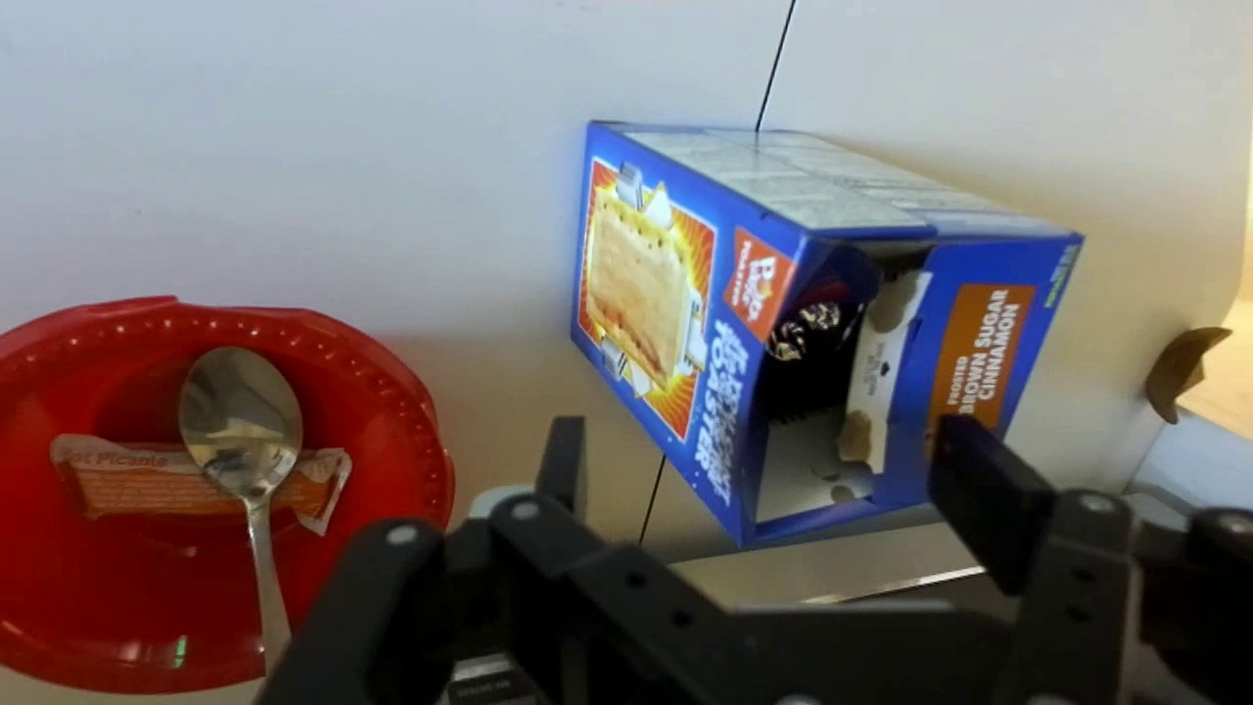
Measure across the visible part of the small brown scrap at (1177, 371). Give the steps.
True size ≈ 6.5 cm
Edge pixels: (1155, 409), (1205, 327)
Apparent size = √((1205 − 1155)² + (409 − 327)²) = 96 px
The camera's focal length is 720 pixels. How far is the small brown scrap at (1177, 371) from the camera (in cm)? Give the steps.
Distance = focal length × true size ÷ apparent size = 720 × 6.5 ÷ 96 = 48.8 cm
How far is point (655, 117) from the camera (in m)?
0.276
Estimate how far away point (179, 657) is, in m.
0.246
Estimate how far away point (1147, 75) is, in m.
0.377
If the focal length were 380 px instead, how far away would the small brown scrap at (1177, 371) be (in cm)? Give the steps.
Distance = focal length × true size ÷ apparent size = 380 × 6.5 ÷ 96 = 25.7 cm
